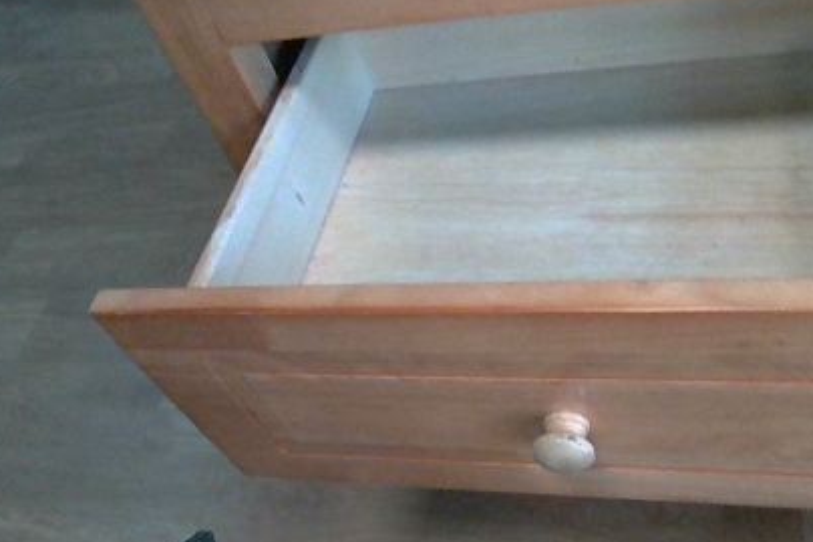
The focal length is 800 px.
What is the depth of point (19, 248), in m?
1.060
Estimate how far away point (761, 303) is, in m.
0.256
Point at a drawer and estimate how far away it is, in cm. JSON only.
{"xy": [735, 230], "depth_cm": 41.8}
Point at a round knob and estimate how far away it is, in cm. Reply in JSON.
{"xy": [564, 452], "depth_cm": 32.1}
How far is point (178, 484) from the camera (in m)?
0.780
